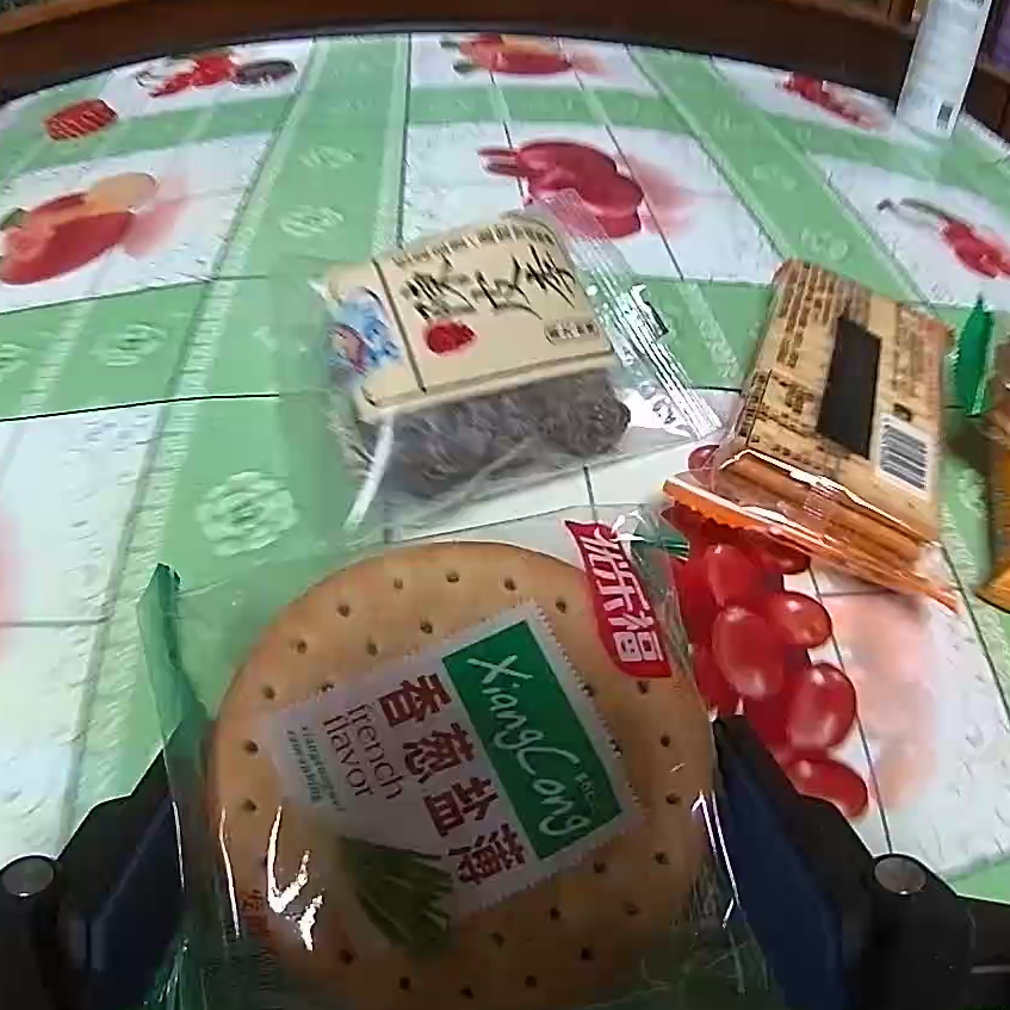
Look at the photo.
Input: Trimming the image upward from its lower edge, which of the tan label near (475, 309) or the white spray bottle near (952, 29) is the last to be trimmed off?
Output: the white spray bottle
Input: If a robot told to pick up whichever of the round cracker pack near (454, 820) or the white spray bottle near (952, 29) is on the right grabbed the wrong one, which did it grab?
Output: the round cracker pack
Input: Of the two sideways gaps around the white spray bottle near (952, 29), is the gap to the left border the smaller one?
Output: no
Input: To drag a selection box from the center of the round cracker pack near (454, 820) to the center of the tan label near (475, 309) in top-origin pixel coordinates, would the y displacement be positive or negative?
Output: negative
